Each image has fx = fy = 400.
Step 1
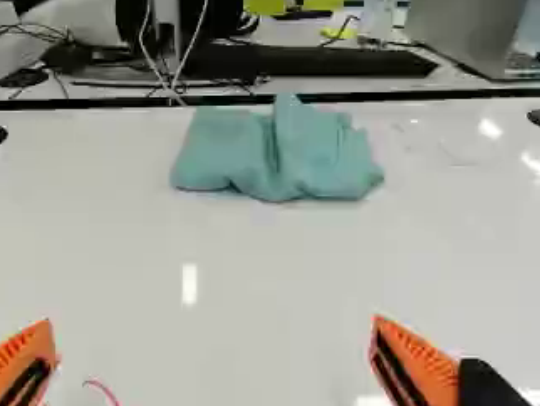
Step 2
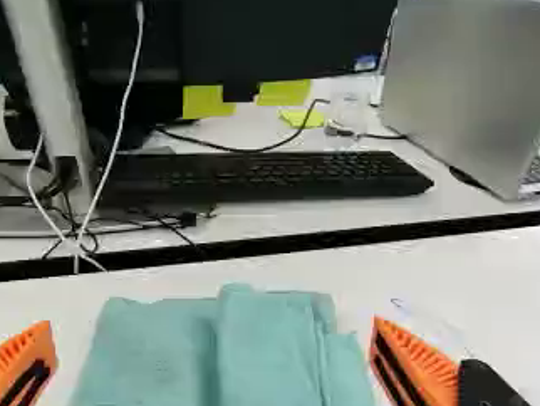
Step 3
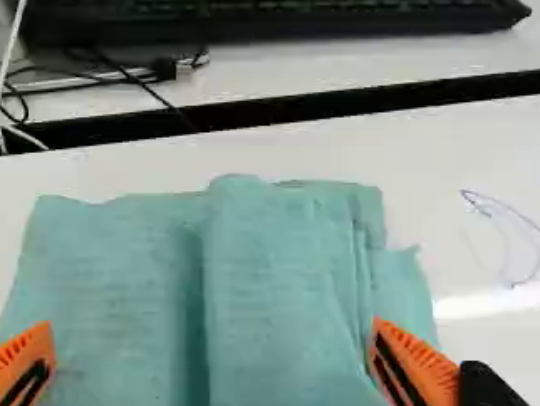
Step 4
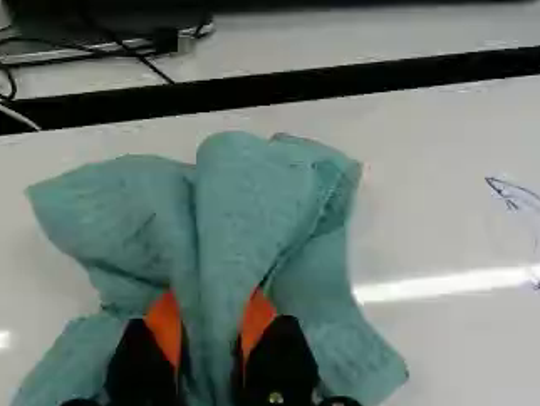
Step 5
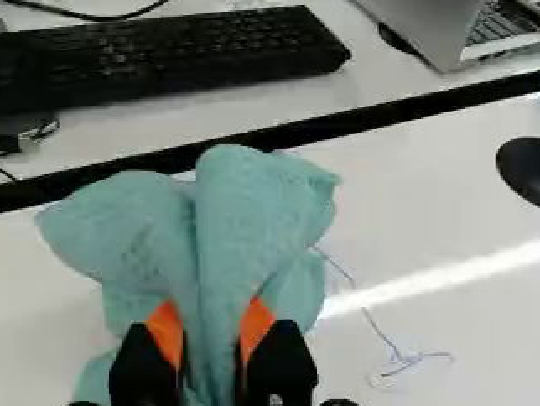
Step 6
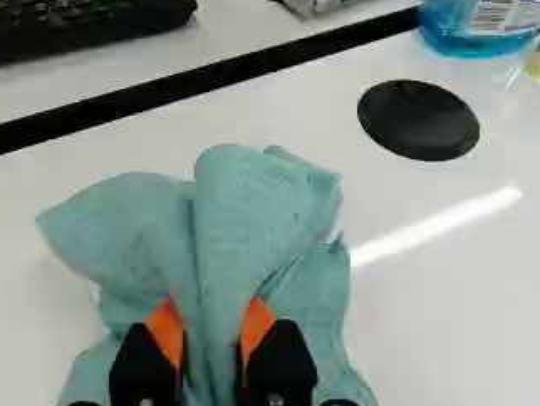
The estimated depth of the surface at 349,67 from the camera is 371 mm.
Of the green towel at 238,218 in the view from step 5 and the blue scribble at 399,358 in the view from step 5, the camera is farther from the blue scribble.
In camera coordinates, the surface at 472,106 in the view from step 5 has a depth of 440 mm.
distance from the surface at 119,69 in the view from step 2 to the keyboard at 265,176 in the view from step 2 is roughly 219 mm
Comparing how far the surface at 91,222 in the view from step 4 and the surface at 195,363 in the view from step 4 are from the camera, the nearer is the surface at 195,363 in the view from step 4.
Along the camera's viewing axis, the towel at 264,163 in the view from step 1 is 441 mm out.
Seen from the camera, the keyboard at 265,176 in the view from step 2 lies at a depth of 536 mm.
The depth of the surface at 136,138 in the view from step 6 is 296 mm.
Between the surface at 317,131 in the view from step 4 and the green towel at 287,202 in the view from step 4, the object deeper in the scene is the surface at 317,131 in the view from step 4.
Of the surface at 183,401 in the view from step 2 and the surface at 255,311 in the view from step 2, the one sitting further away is the surface at 255,311 in the view from step 2.
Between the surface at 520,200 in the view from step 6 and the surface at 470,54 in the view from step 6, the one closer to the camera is the surface at 520,200 in the view from step 6.
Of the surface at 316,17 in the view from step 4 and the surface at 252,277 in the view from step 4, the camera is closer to the surface at 252,277 in the view from step 4.
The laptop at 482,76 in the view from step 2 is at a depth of 591 mm.
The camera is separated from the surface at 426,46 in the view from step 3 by 404 mm.
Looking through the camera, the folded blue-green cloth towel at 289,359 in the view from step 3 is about 178 mm away.
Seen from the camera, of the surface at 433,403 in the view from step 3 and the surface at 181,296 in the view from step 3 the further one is the surface at 181,296 in the view from step 3.
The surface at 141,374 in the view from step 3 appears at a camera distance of 164 mm.
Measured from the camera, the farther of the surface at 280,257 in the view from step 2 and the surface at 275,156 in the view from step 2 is the surface at 275,156 in the view from step 2.
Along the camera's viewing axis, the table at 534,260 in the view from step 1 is 384 mm out.
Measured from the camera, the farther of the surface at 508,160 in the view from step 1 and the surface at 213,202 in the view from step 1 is the surface at 508,160 in the view from step 1.
